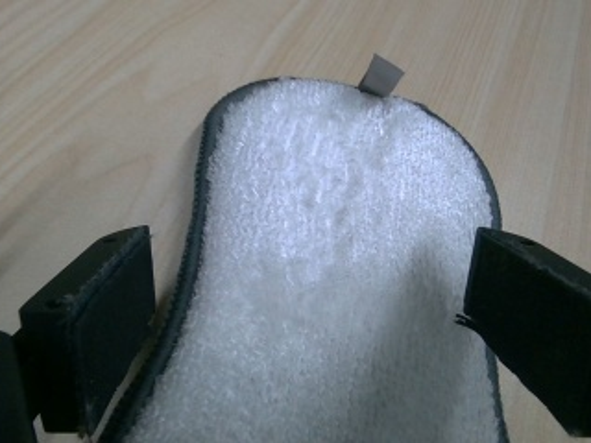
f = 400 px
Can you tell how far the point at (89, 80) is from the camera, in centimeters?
13.6 cm.
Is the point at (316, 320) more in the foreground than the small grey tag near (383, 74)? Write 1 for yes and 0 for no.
1
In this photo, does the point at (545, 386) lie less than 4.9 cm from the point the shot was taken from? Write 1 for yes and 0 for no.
0
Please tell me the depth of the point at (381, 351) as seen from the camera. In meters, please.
0.094 m.
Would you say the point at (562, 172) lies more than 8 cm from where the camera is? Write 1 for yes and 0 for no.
1
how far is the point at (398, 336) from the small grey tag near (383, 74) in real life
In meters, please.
0.088 m.
